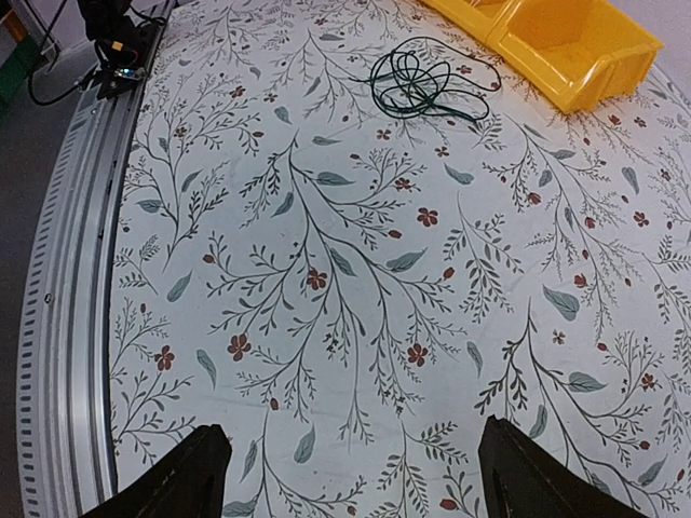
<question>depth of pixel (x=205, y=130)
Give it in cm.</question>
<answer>34.8 cm</answer>
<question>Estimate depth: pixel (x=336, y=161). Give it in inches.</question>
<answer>12.1 in</answer>
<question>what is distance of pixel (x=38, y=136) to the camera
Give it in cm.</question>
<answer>41.0 cm</answer>
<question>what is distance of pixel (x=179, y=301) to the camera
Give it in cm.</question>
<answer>26.7 cm</answer>
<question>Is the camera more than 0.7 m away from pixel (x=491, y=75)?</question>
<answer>No</answer>
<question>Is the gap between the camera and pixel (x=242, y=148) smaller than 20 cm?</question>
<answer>No</answer>
